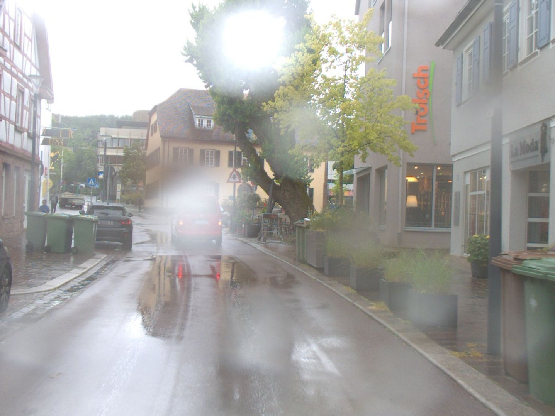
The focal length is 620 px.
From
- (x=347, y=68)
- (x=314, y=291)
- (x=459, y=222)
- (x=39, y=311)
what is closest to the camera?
(x=39, y=311)

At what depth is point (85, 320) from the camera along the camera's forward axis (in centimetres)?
807

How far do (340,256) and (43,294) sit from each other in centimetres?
637

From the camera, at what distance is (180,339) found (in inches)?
280

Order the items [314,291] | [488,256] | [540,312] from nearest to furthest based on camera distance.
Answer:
[540,312] → [314,291] → [488,256]

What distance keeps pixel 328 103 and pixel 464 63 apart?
16.9ft

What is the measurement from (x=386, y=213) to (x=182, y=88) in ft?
143

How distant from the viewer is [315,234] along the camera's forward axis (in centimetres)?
1515

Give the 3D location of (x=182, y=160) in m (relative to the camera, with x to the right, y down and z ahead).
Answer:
(-9.21, -4.37, 60.31)

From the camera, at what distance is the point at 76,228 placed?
1776 centimetres

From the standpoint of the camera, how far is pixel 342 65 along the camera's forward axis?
15784 mm

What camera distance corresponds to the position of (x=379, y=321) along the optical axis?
8.33 meters

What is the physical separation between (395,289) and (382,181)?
17.9m

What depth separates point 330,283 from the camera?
12.4 metres

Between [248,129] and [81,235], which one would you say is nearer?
[81,235]

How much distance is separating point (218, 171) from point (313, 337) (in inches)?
2150

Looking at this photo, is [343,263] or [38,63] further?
[38,63]

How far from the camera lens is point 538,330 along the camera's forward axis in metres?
5.07

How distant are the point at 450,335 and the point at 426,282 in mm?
794

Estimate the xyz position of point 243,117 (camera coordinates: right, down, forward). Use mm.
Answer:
(-1278, -3265, 23452)

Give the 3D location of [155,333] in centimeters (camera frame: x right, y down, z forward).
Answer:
(-146, 143, 742)

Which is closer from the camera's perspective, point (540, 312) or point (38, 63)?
point (540, 312)

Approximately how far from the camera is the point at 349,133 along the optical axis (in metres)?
14.5
